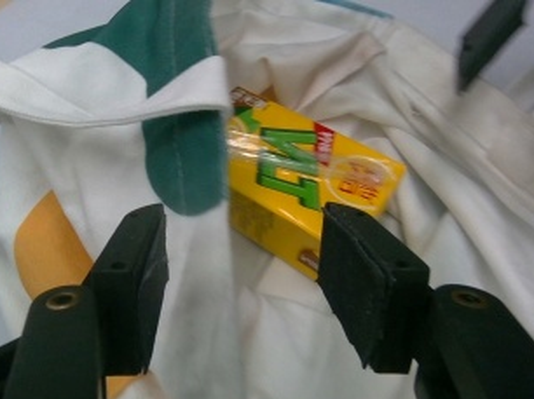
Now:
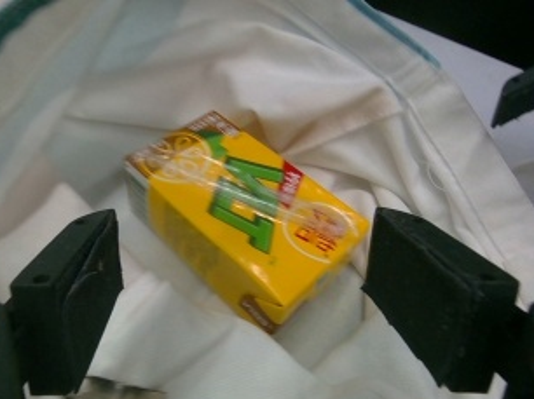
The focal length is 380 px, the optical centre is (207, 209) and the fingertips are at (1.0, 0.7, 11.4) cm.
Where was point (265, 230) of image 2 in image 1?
[311, 190]
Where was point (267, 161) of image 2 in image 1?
[299, 125]
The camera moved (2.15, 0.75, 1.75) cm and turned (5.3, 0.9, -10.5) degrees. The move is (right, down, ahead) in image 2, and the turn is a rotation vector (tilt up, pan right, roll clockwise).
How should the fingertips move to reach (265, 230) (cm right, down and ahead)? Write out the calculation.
In image 1: (311, 190)
Lens distortion: small
Corrected for the turn = (311, 190) rotated by (-5.3, -0.9, 10.5) degrees = (303, 244)
Disparity in x = 303 - 265 = 38 px
Pixels from centre = 303 - 207 = 96 px
Depth = (focal length × move right - pixels from centre × move ahead) / disparity = (380 × 2.15 - 96 × 1.75) / 38 = (817 - 168) / 38 = 649 / 38 = 17.1 cm
Right of the camera = (x - centre x) × depth / focal length = (265 - 207) × 17.1 / 380 = 2.6 cm
Down from the camera = (y - centre y) × depth / focal length = (230 - 209) × 17.1 / 380 = 0.9 cm
Offset = (right, down, depth) - fingertips = (2.6, 0.9, 17.1) - (1.0, 0.7, 11.4) = (1.6, 0.2, 5.7) cm
Between the fingers? no
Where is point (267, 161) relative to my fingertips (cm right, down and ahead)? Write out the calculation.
In image 1: (299, 125)
Lens distortion: small
Corrected for the turn = (299, 125) rotated by (-5.3, -0.9, 10.5) degrees = (302, 178)
Disparity in x = 302 - 267 = 35 px
Pixels from centre = 302 - 207 = 95 px
Depth = (focal length × move right - pixels from centre × move ahead) / disparity = (380 × 2.15 - 95 × 1.75) / 35 = (817 - 166.25) / 35 = 650.75 / 35 = 18.6 cm
Right of the camera = (x - centre x) × depth / focal length = (267 - 207) × 18.6 / 380 = 2.9 cm
Down from the camera = (y - centre y) × depth / focal length = (161 - 209) × 18.6 / 380 = -2.3 cm
Offset = (right, down, depth) - fingertips = (2.9, -2.3, 18.6) - (1.0, 0.7, 11.4) = (1.9, -3.0, 7.2) cm
Between the fingers? no
